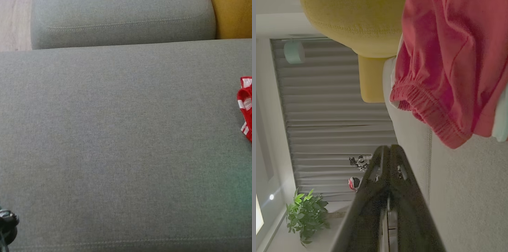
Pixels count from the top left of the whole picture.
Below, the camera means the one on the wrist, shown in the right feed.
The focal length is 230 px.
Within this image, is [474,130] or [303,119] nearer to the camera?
[474,130]

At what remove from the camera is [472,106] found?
16.0 cm

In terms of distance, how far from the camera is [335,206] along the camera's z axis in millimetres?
4132

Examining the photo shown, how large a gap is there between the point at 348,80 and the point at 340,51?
475 millimetres

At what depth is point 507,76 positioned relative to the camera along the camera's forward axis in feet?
0.480

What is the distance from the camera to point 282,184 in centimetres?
427.1

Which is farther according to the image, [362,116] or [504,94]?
[362,116]

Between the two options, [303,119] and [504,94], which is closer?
[504,94]

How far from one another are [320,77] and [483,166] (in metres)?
3.878

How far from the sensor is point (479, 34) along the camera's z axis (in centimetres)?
15.2

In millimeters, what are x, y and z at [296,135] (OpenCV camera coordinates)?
(-1538, 167, 4103)

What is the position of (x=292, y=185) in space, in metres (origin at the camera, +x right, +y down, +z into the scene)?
(-1.708, 1.127, 4.284)

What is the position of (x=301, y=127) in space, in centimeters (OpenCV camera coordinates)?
(-144.2, 3.4, 407.2)

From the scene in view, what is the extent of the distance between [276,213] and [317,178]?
0.942 m

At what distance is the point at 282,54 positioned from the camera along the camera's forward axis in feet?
12.272

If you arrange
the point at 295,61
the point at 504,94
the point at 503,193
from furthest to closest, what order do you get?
the point at 295,61 → the point at 503,193 → the point at 504,94

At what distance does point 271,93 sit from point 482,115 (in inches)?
164.01

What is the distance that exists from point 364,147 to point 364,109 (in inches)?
27.96

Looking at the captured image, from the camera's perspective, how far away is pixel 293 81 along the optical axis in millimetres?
3862

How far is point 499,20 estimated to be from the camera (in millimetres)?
138

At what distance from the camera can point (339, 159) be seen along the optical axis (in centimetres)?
423.0

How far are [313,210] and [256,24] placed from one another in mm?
2749

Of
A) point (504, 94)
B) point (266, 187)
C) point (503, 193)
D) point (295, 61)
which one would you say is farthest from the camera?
point (266, 187)
